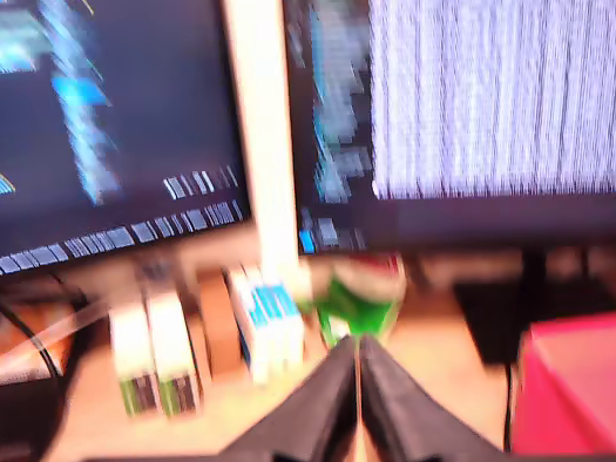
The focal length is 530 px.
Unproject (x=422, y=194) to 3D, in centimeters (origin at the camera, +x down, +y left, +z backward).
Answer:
(-3.5, -10.8, -49.4)

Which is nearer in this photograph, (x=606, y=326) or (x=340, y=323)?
(x=606, y=326)

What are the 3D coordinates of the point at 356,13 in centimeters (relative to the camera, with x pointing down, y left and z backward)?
(-18.0, -4.0, -44.0)

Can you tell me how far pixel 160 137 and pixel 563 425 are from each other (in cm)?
41.5

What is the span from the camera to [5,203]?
469 mm

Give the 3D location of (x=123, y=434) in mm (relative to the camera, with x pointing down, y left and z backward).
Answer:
(182, 164, -486)

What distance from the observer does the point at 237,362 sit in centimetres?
55.0

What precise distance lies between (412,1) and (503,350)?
1.154 ft

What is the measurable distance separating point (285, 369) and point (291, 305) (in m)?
0.07

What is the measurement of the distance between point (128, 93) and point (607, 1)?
0.41m

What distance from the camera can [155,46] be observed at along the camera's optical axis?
48.2cm

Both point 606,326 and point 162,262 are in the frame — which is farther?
point 162,262

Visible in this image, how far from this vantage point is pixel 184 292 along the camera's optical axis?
2.150ft

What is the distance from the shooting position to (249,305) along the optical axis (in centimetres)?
57.3

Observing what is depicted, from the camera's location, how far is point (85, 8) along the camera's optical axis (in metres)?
0.45

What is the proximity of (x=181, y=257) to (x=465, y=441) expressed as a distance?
58.8 cm

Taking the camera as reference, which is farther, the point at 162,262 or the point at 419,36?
the point at 162,262

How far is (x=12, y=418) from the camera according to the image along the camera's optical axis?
1.618ft

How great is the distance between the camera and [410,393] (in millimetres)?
97

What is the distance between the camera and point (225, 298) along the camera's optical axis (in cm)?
58.9

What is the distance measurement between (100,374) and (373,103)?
39.1 cm
